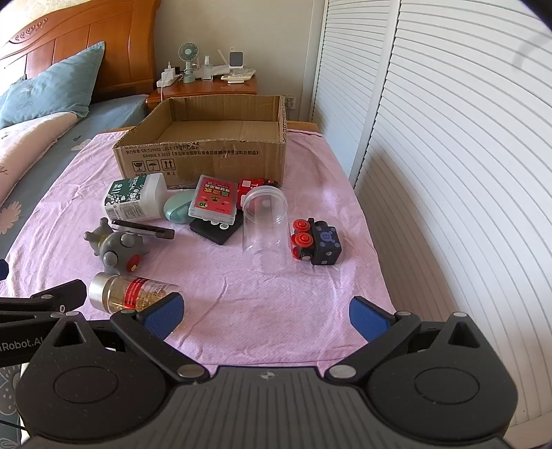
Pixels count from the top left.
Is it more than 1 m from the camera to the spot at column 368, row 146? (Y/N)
N
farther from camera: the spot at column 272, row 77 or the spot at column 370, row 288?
The spot at column 272, row 77
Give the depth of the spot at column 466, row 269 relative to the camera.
0.322 m
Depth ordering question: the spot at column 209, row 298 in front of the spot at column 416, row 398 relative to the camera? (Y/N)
N
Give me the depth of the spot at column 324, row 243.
0.269 m
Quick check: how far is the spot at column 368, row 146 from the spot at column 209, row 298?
0.619 m
